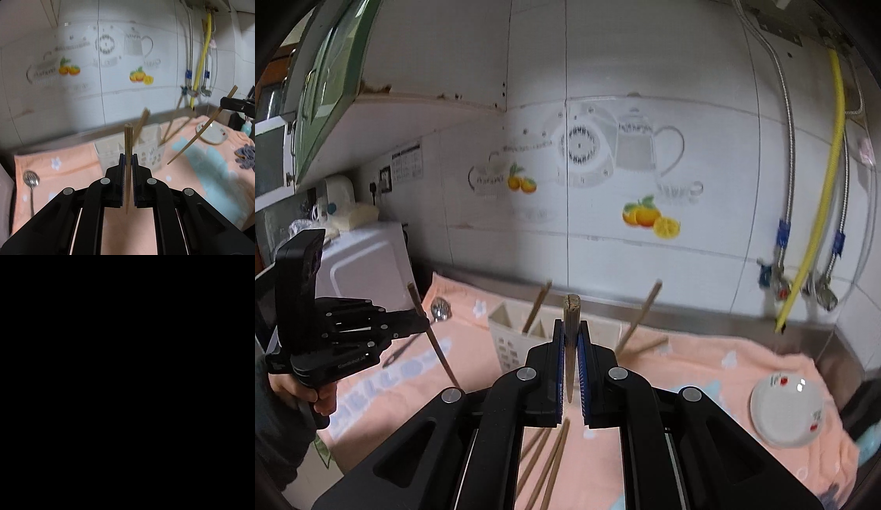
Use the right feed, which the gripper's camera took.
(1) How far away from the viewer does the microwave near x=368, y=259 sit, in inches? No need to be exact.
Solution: 17 in.
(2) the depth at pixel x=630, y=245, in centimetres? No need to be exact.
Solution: 41 cm.
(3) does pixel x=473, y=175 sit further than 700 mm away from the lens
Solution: No.
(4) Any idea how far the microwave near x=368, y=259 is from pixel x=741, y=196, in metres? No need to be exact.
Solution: 0.77 m.
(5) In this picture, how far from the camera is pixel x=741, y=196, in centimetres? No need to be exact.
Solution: 30 cm.
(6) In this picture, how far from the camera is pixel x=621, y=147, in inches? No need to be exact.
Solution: 14 in.
